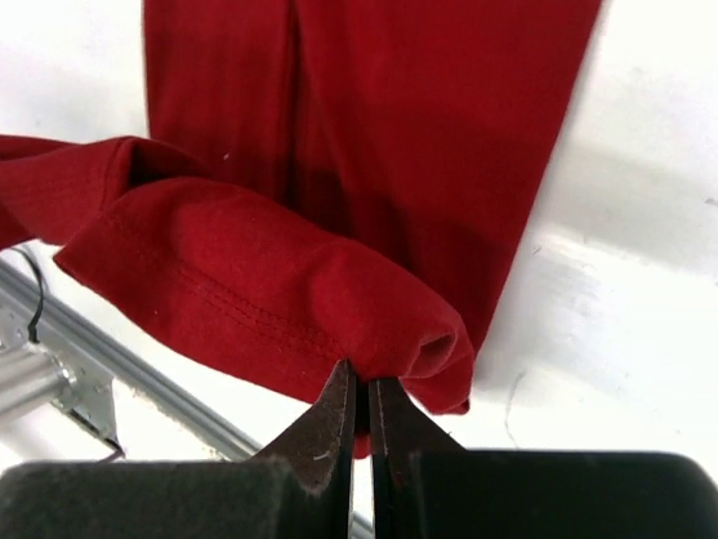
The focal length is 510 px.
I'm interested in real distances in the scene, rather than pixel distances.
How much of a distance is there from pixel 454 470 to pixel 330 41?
0.22 m

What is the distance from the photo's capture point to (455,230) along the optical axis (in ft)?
0.74

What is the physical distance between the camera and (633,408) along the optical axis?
21.6 cm

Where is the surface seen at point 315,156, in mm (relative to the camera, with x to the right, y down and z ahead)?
(-22, -56, 256)

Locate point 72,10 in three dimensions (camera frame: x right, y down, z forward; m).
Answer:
(-0.181, -0.164, 0.327)

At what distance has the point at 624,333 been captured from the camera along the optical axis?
208 mm

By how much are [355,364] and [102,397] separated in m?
0.43

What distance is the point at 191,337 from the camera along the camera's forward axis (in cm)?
17.4

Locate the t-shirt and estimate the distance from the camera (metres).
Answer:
(401, 129), 0.224 metres

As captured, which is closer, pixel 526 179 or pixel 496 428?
pixel 526 179

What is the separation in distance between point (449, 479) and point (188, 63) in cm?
29.9

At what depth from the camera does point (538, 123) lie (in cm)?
19.6

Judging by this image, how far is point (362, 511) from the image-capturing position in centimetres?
9.1

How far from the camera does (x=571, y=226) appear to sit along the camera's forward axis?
0.20 meters

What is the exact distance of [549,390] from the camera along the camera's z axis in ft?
0.77

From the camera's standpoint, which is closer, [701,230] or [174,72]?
[701,230]

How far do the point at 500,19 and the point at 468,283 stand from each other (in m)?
0.11
